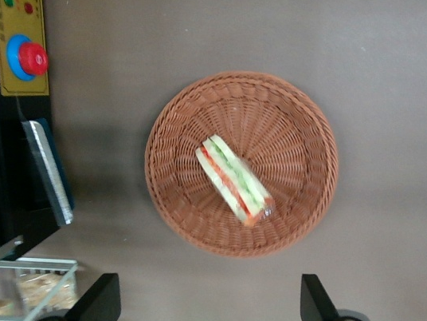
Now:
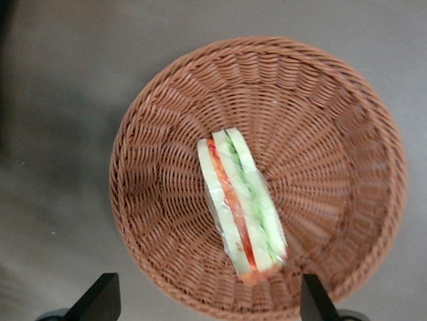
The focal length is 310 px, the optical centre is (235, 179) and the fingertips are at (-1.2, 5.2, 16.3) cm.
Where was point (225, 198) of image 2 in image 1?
[222, 181]
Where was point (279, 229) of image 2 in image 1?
[259, 189]
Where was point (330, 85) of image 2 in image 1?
[264, 88]
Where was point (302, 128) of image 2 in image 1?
[258, 119]
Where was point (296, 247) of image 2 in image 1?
[283, 195]
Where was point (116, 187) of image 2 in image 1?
[156, 196]
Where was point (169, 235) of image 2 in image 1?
[198, 215]
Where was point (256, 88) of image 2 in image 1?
[220, 103]
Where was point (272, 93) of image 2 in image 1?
[231, 103]
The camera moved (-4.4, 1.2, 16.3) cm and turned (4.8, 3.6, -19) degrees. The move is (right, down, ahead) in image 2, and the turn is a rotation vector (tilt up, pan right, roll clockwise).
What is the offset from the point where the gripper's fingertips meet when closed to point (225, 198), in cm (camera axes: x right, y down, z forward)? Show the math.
In image 1: (222, 181)
Lens distortion: small
With the camera's turn undone = (222, 181) rotated by (-4.8, -3.6, 19) degrees = (198, 199)
Parallax in x = 198 − 225 = -27 px
Pixels from centre = 198 − 235 = -37 px
Depth = (focal length × move right − pixels from centre × move ahead) / parallax = (310 × (-4.4) − (-37) × 16.3) / (-27) = (-1364 − (-603.1)) / (-27) = -760.9 / (-27) = 28.2 cm
Right of the camera = (x − centre x) × depth / focal length = (225 − 235) × 28.2 / 310 = -0.9 cm
Down from the camera = (y − centre y) × depth / focal length = (198 − 179) × 28.2 / 310 = 1.7 cm
Offset = (right, down, depth) − fingertips = (-0.9, 1.7, 28.2) − (-1.2, 5.2, 16.3) = (0.3, -3.5, 11.9) cm
Between the fingers? no
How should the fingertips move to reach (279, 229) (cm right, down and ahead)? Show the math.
In image 1: (259, 189)
Lens distortion: small
With the camera's turn undone = (259, 189) rotated by (-4.8, -3.6, 19) degrees = (231, 219)
Parallax in x = 231 − 279 = -48 px
Pixels from centre = 231 − 235 = -4 px
Depth = (focal length × move right − pixels from centre × move ahead) / parallax = (310 × (-4.4) − (-4) × 16.3) / (-48) = (-1364 − (-65.2)) / (-48) = -1298.8 / (-48) = 27.1 cm
Right of the camera = (x − centre x) × depth / focal length = (279 − 235) × 27.1 / 310 = 3.8 cm
Down from the camera = (y − centre y) × depth / focal length = (229 − 179) × 27.1 / 310 = 4.4 cm
Offset = (right, down, depth) − fingertips = (3.8, 4.4, 27.1) − (-1.2, 5.2, 16.3) = (5.0, -0.8, 10.8) cm
Between the fingers? no
